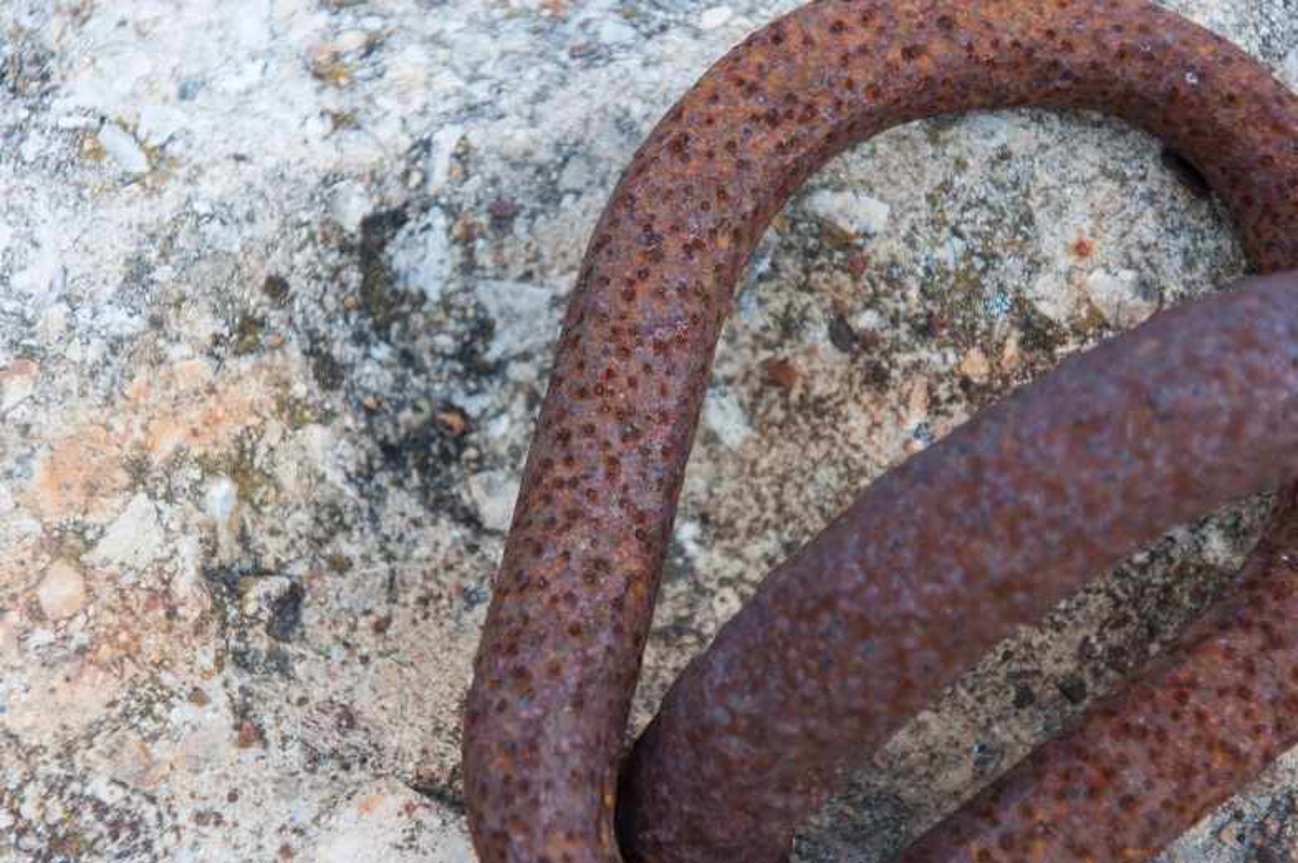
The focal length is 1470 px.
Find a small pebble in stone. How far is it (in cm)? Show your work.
Pixel: (850, 211)
Edge pixels: (807, 199), (886, 221)
Apparent size = √((886 - 807)² + (221 - 199)²) = 82 px
Physical size ≈ 1.2 cm
Distance = focal length · physical size / apparent size = 1470 · 1.2 / 82 = 21.5 cm
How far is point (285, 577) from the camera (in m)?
0.21
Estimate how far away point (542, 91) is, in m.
0.22
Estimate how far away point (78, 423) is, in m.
0.22
